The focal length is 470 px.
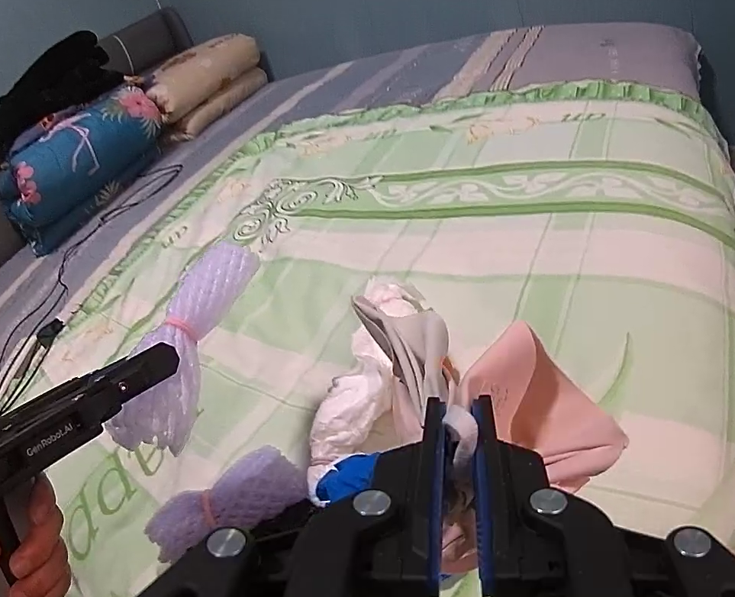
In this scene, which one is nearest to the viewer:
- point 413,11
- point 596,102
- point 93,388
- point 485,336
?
point 93,388

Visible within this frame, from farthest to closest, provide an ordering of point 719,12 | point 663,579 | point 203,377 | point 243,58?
1. point 243,58
2. point 719,12
3. point 203,377
4. point 663,579

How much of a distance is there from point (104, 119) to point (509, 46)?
1340 mm

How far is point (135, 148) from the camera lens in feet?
4.852

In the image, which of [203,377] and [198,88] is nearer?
[203,377]

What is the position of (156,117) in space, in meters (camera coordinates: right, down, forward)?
(-0.799, -0.642, 1.511)

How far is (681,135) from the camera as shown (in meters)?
0.469

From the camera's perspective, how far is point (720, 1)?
3.052 feet

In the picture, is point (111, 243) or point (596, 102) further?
point (111, 243)

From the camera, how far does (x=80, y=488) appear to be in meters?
0.394

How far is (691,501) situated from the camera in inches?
7.84

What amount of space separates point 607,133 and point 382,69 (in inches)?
44.43

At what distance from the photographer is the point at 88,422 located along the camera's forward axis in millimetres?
182

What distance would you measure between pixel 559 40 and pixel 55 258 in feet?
5.424

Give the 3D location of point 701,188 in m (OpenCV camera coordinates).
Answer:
(0.343, -0.116, 0.390)

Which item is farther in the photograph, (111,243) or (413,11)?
(413,11)

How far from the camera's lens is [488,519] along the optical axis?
0.075 m

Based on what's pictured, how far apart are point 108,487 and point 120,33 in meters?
2.349

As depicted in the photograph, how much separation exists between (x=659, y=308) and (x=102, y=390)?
0.358 metres

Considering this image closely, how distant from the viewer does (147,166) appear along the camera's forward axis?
5.208ft

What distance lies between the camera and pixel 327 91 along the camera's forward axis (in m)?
1.454

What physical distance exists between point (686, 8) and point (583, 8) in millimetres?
355

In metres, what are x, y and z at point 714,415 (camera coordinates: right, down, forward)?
(0.213, 0.077, 0.229)
